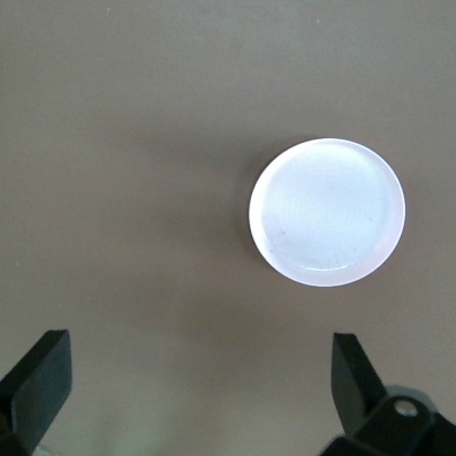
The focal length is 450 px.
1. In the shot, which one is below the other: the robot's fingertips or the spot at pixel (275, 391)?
The spot at pixel (275, 391) appears below the robot's fingertips in the shot.
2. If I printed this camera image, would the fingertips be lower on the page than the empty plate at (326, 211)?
Yes.
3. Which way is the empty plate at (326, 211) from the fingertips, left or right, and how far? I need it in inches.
About 4.9 inches to the right.
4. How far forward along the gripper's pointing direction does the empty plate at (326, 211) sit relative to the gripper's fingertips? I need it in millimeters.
Around 378 millimeters to go.
